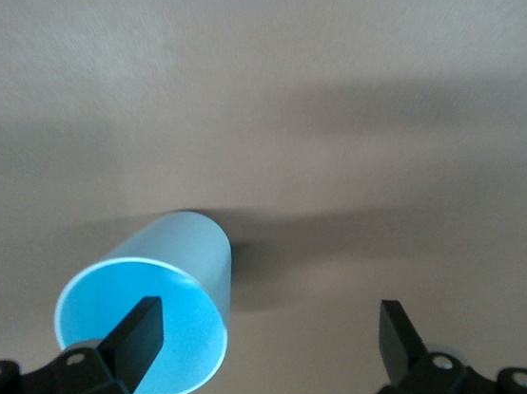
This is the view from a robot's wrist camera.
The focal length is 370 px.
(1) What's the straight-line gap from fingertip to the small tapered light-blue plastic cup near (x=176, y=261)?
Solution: 5.0 cm
